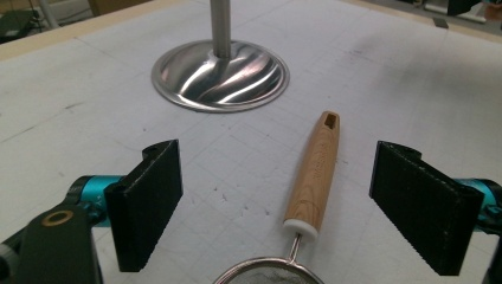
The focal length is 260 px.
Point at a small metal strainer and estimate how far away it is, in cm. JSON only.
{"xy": [262, 270], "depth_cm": 14.1}
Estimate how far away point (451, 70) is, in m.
0.32
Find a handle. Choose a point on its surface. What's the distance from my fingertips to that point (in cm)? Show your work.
Where the fingertips would meet: pixel (274, 156), depth: about 11.2 cm
Handle: pixel (303, 215), depth: about 14.4 cm
Forward = object depth - fingertip depth = 14.4 - 11.2 = 3.2 cm
Right of the fingertips: about 2.0 cm
Down from the fingertips: about 3.6 cm
Distance = sqrt(forward^2 + right^2 + down^2) = sqrt(3.2^2 + 2.0^2 + 3.6^2) = 5.2 cm
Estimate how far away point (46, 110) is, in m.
0.22
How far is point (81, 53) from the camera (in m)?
0.29
